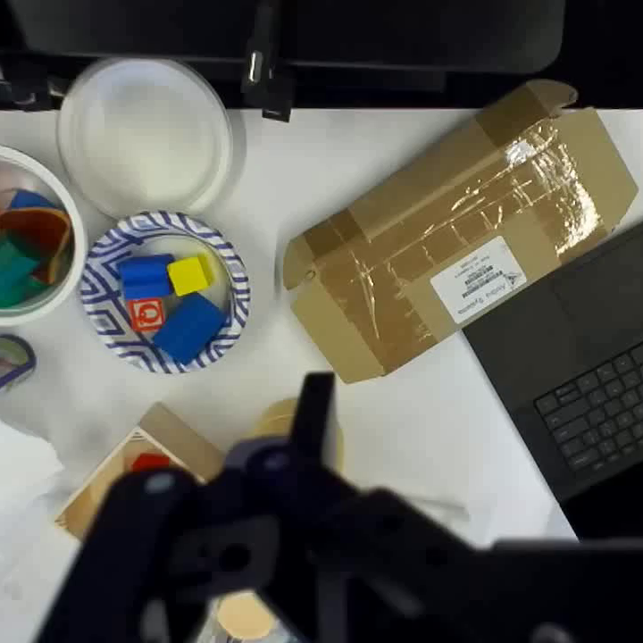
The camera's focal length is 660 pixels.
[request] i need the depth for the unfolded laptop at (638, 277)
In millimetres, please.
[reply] Approximately 634 mm
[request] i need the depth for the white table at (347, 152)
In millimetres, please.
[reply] Approximately 593 mm
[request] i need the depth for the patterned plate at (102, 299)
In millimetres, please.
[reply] Approximately 585 mm
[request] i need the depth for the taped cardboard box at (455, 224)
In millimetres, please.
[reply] Approximately 558 mm
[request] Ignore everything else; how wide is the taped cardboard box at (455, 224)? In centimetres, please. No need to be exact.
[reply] Approximately 15 cm
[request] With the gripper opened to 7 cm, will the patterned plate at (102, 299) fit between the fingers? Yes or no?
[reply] No
